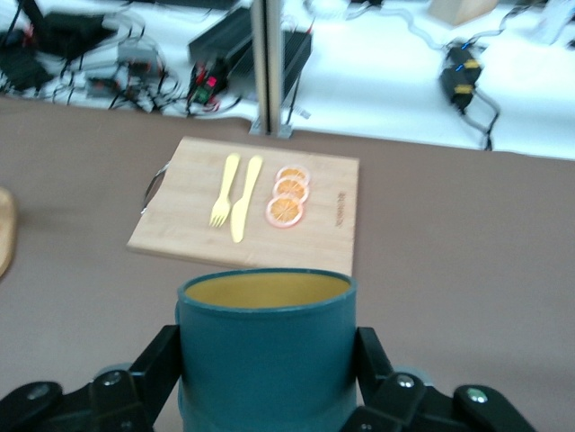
Find the depth of the cup seen at (267, 324). In inches, please. No need to be exact. Reply in plain English. -> Depth: 5 inches.
Find the depth of the spot at (429, 166). In inches, please. No need to be exact. Reply in plain English. -> Depth: 25 inches.
Find the depth of the spot at (528, 407). In inches, please. No need to be exact. Reply in plain English. -> Depth: 16 inches.
Find the depth of the spot at (137, 195). In inches, please. No need to be exact. Reply in plain English. -> Depth: 23 inches.
Find the depth of the spot at (269, 361). In inches, please. No need to be exact. Reply in plain English. -> Depth: 5 inches.
Find the depth of the spot at (84, 104). In inches, please. No need to be exact. Reply in plain English. -> Depth: 29 inches.
How far is the spot at (268, 166) from where the picture was taken (inches)? No need to be exact. Reply in plain English. -> I'd estimate 24 inches.
What depth would a depth sensor at the camera report for the spot at (175, 202) (inches)? No need to be exact. Reply in plain English. -> Roughly 22 inches from the viewpoint.
